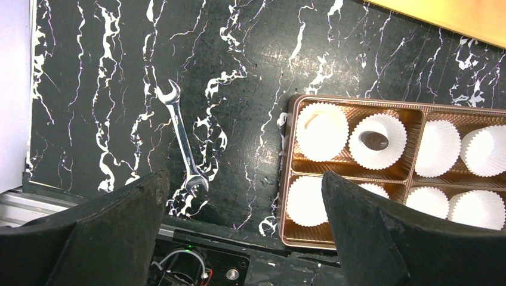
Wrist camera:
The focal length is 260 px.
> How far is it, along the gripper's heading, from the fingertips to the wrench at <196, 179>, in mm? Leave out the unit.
127
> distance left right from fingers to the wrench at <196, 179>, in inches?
left 3.0
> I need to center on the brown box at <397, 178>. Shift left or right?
right
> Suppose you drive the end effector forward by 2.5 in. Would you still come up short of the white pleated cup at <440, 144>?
Yes
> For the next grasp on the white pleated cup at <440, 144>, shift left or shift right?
right
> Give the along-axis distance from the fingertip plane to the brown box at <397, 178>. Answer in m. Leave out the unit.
0.099
